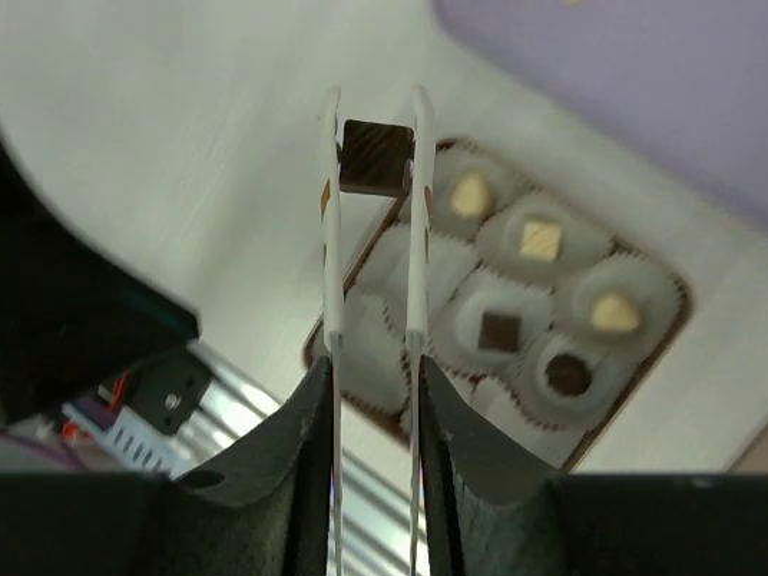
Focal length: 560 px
Question: I'm curious how wide the dark square at pixel (376, 149) is.
Answer: About 0.021 m

Question: Would a ruler show the dark brown chocolate at pixel (569, 378) as wider than 0.068 m? (Y/N)
Answer: N

Question: How much distance lies between the lavender tray at pixel (704, 56) and the dark square at pixel (376, 149), point to point?
Answer: About 0.291 m

Question: What's the camera depth reading for the lavender tray?
Answer: About 0.352 m

